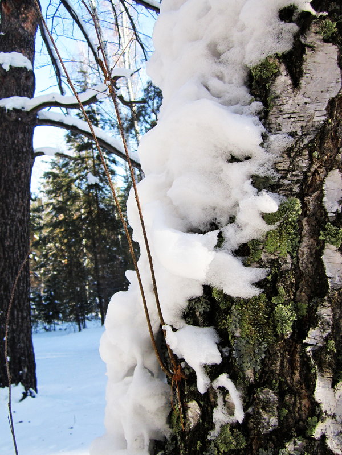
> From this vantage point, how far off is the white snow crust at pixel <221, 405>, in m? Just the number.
0.505
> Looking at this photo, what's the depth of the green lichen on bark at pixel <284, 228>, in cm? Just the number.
50.3
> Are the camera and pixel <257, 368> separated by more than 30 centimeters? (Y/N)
Y
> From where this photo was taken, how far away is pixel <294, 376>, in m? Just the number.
0.484
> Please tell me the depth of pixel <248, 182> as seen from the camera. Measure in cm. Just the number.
51.8
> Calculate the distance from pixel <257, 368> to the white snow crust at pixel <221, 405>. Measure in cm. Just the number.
6.4
